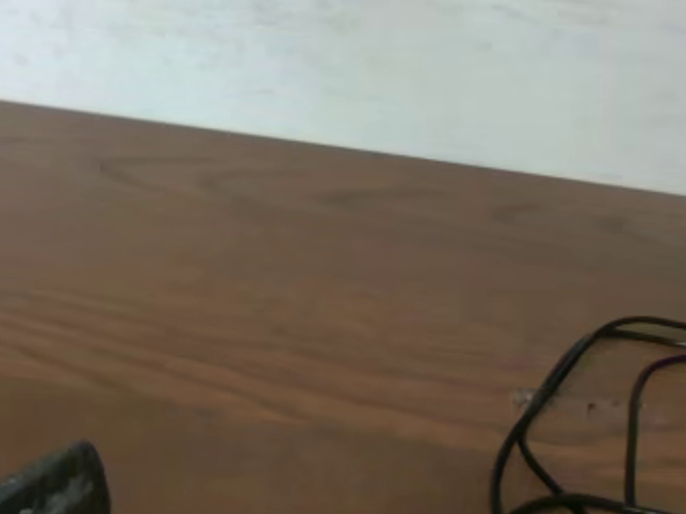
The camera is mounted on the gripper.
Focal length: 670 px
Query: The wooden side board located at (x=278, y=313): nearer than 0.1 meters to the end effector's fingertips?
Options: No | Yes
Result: No
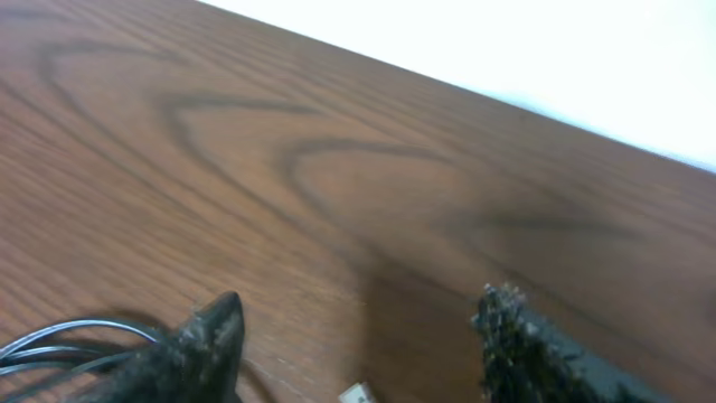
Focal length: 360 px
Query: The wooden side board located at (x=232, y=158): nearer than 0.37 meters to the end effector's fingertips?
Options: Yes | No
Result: Yes
